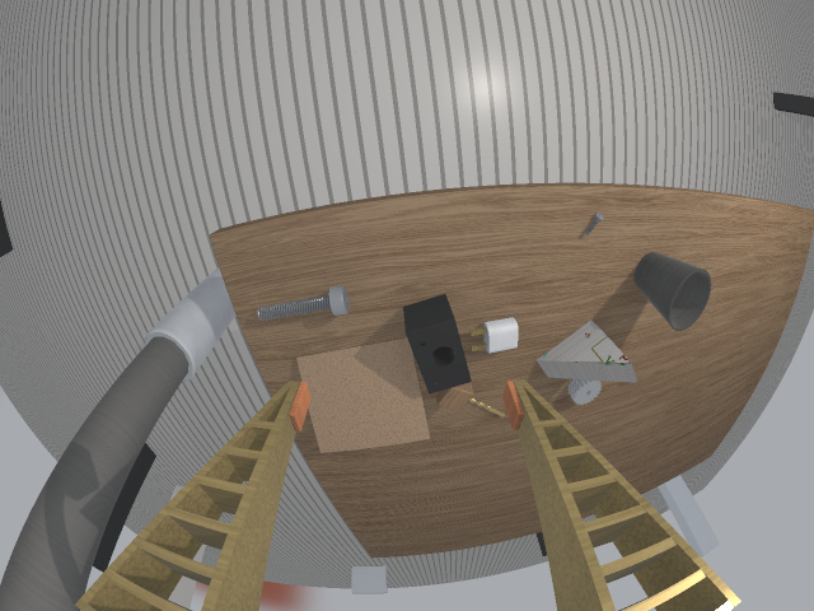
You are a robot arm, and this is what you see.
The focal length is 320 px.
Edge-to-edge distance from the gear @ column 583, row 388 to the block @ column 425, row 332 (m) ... 0.193
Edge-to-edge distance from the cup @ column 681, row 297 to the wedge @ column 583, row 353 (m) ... 0.071
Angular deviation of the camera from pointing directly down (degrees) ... 28
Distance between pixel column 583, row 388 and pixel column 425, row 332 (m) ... 0.280
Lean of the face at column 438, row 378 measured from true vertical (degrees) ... 90
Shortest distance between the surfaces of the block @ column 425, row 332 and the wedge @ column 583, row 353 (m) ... 0.110
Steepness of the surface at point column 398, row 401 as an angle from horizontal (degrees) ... 29
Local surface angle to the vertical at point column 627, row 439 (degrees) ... 90
